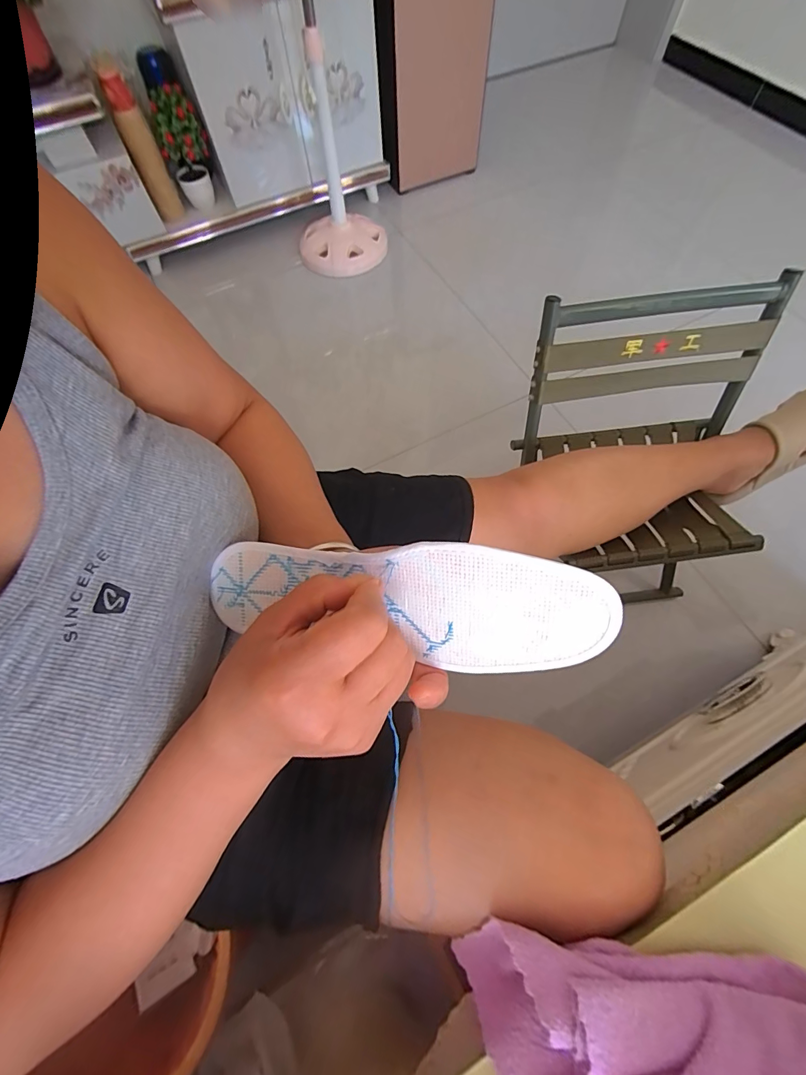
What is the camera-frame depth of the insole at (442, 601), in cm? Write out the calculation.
Edge pixels: (213, 609), (622, 609)
Physical span parallel to the image plane: about 25.2 cm
Apparent span = 622 - 213 = 409 px
Focal length: about 410 px
Depth = focal length * physical span / apparent span = 410 * 25.2 / 409 = 25.3 cm
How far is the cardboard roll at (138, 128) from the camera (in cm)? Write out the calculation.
Edge pixels: (97, 56), (178, 220)
Physical span parallel to the image plane: about 48.5 cm
Apparent span = sqrt((178 - 97)^2 + (220 - 56)^2) = 183 px
Depth = focal length * physical span / apparent span = 410 * 48.5 / 183 = 108.7 cm
